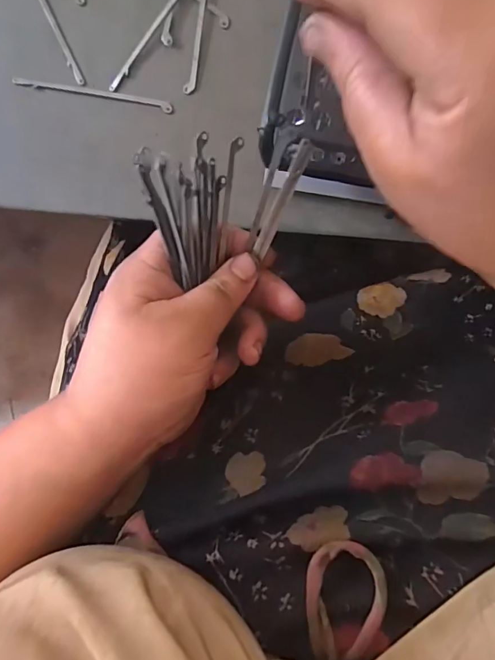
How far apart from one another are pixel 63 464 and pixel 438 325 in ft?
0.811

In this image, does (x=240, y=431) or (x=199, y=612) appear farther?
(x=240, y=431)

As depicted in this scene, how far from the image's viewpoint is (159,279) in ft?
0.706

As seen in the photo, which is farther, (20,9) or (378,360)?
(20,9)

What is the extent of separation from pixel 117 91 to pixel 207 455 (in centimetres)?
25.0

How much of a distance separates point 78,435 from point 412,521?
0.156 meters

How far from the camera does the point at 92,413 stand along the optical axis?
0.204m

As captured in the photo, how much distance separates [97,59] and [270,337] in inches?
8.83

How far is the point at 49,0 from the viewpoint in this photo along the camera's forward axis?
305 millimetres

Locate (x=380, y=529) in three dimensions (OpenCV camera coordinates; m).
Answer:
(0.060, 0.089, 0.200)

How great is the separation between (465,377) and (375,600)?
134 millimetres

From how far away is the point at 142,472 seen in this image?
0.245 meters

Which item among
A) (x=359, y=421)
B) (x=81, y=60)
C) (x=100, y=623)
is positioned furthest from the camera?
(x=81, y=60)

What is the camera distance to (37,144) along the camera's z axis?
0.310 meters

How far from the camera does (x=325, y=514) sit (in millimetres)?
213

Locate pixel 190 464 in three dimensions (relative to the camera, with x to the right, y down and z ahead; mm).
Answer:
(-30, 71, 239)

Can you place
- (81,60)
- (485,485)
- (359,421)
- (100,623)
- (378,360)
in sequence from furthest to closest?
(81,60) → (378,360) → (359,421) → (485,485) → (100,623)

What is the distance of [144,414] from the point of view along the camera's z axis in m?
0.203

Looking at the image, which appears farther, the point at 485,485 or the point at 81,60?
the point at 81,60

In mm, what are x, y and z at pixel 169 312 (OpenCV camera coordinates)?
(-36, -8, 205)

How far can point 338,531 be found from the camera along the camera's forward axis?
0.202m

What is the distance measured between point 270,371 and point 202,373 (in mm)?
64

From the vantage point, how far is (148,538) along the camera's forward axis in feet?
0.716
